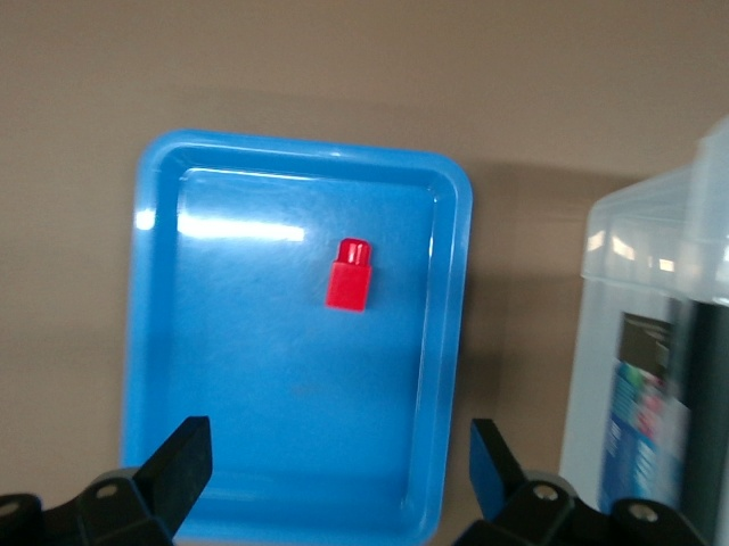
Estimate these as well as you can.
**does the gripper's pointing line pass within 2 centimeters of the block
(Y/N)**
N

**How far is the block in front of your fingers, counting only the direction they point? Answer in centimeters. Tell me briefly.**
Approximately 18.9 centimeters.

